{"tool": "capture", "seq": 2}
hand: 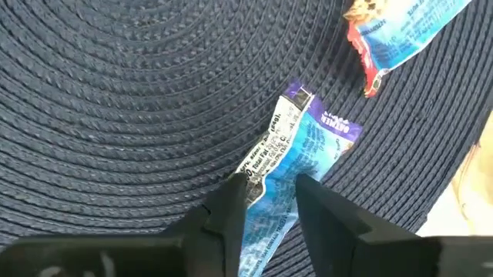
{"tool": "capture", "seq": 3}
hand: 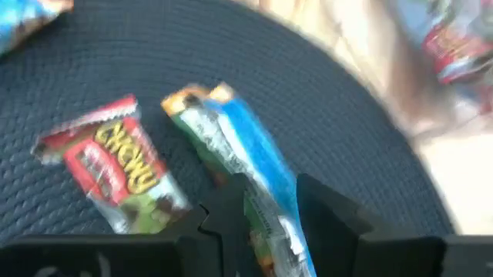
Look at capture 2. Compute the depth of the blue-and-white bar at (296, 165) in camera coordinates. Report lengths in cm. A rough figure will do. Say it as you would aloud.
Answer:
ten centimetres
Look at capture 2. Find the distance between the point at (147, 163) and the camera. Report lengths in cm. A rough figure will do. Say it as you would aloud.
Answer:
ten centimetres
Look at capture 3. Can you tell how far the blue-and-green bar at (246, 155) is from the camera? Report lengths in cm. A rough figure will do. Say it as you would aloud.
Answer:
twelve centimetres
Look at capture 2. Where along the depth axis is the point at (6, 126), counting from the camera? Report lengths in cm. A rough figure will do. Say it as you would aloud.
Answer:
nine centimetres
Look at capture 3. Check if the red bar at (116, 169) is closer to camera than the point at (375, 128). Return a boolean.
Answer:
true
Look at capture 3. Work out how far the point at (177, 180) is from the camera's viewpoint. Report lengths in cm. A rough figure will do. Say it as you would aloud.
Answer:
twelve centimetres
